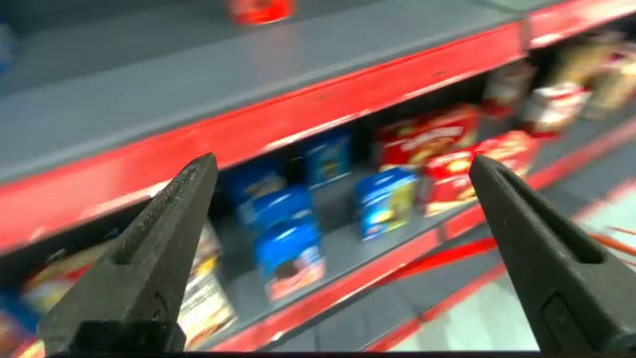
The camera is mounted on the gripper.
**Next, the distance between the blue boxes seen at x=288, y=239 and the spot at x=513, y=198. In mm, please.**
423 mm

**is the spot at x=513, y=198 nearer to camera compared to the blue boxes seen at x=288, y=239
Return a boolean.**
True

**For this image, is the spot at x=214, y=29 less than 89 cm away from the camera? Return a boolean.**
True

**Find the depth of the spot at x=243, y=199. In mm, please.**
622 mm

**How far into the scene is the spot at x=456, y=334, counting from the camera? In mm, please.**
984 mm

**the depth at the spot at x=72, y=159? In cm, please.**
22.6 cm

